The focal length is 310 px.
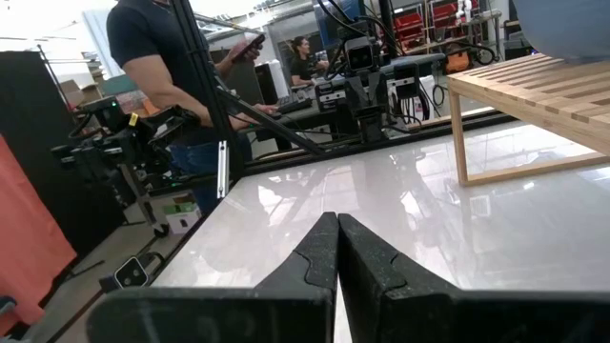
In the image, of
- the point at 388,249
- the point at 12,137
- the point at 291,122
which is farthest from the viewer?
the point at 12,137

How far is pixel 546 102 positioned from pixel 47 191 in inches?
134.57

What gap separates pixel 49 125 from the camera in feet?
9.017

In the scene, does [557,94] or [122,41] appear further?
[122,41]

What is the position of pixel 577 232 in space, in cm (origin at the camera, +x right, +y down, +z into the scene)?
(29.6, 6.5, 33.6)

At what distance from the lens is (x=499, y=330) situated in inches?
1.36

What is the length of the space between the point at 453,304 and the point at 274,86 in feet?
6.965

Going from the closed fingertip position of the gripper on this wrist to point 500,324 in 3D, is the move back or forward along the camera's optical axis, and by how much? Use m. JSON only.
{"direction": "back", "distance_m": 0.075}

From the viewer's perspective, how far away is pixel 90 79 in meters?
3.869

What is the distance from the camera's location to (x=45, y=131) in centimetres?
270.2

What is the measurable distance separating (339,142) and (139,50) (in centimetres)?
60.7

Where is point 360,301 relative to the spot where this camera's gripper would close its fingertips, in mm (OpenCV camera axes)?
(2, 12, -37)

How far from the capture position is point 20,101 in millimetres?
2529

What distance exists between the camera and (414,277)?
6.1cm

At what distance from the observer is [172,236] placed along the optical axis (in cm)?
309.4

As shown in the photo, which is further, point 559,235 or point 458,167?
point 458,167

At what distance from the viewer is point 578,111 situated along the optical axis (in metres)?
0.187

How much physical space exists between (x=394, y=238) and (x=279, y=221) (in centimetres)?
21.3

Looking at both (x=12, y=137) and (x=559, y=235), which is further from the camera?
(x=12, y=137)

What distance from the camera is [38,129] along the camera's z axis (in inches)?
104.04

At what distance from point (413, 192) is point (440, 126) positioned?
35.6 centimetres

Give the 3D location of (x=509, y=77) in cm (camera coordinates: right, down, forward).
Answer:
(21.2, -10.2, 32.1)

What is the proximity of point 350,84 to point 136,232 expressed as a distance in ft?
11.698

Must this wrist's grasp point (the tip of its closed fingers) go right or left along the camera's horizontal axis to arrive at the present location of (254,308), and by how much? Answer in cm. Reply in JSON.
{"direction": "left", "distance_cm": 1.7}

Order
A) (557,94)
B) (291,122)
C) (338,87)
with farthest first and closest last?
(291,122) > (338,87) > (557,94)

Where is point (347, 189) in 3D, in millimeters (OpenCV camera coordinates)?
(75, 29, 599)

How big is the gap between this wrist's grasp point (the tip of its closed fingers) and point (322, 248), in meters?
0.034
